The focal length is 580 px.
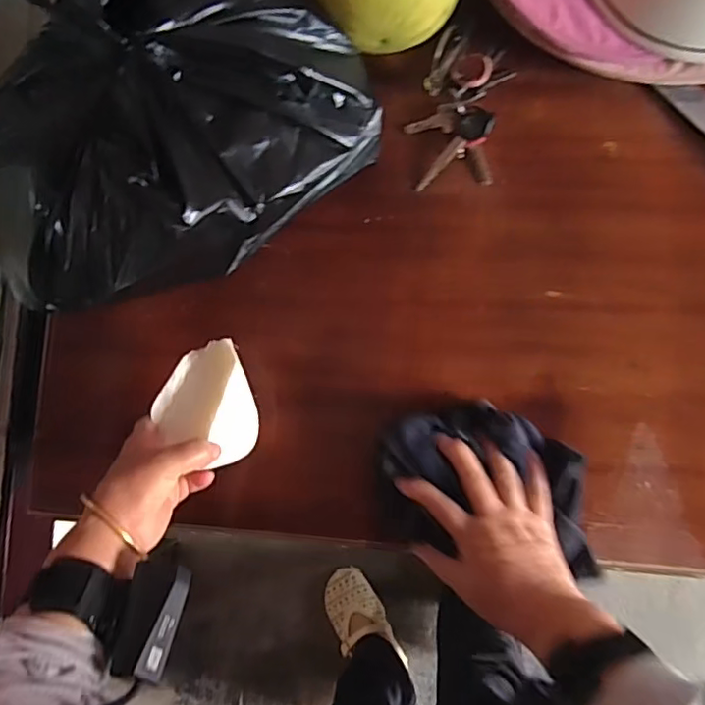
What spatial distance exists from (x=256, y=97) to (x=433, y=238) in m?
0.195

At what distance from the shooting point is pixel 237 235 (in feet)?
1.466

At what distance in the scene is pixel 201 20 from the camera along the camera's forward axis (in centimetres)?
42.9

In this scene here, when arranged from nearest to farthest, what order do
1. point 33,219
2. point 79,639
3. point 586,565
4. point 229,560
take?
point 79,639 < point 33,219 < point 586,565 < point 229,560

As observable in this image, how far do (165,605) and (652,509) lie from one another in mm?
392

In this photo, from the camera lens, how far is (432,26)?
49.3cm

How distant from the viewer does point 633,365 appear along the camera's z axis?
51.1 cm

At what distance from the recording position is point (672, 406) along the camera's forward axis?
503 mm

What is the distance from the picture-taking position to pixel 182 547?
116.2cm

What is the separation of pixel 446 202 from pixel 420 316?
0.107 meters

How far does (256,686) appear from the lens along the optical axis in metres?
1.151

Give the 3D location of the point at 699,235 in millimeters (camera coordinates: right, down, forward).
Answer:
(295, -100, 515)

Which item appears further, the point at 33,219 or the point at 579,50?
the point at 579,50

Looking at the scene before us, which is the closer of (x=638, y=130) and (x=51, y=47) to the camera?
(x=51, y=47)

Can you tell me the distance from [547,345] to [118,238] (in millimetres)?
367

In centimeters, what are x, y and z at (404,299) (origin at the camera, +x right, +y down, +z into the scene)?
(4.6, -4.8, 53.4)

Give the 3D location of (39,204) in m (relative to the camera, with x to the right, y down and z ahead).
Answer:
(-0.239, -0.113, 0.429)

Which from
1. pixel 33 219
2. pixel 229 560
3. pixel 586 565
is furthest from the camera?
pixel 229 560

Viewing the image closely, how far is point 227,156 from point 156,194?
0.065 meters

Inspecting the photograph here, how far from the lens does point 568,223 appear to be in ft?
1.737

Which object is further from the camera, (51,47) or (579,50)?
(579,50)

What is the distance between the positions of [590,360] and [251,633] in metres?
0.960

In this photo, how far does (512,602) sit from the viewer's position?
427mm
